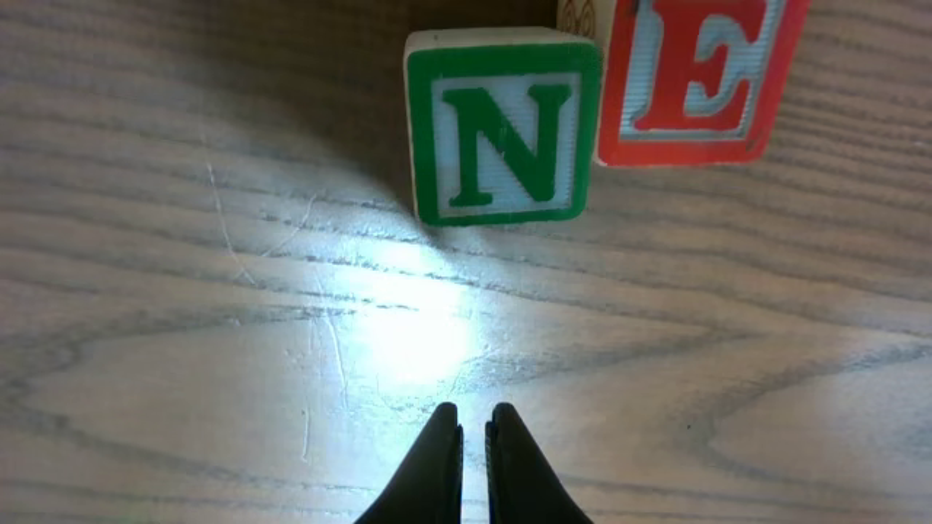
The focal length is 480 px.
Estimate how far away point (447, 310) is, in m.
0.127
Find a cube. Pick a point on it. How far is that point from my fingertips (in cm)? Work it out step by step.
Where the fingertips would meet: at (465, 430), depth ≈ 9.5 cm
Cube: at (503, 82), depth ≈ 6.9 cm
Forward = object depth − fingertip depth = 6.9 − 9.5 = -2.6 cm
Right of the fingertips ≈ 0.6 cm
Down from the fingertips ≈ -6.0 cm
Distance = √(forward² + right² + down²) = √((-2.6)² + 0.6² + (-6.0)²) = 6.6 cm
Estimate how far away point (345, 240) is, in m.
0.114
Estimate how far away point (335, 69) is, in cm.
9.5
